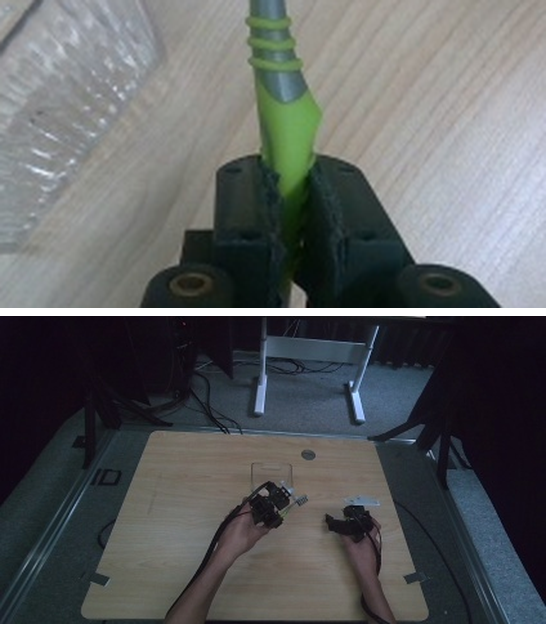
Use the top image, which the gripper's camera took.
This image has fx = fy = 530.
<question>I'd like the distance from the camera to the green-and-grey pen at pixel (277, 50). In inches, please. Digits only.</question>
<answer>3.7</answer>
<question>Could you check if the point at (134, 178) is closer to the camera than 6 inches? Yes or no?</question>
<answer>No</answer>
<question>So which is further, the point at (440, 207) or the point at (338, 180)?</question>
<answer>point at (440, 207)</answer>
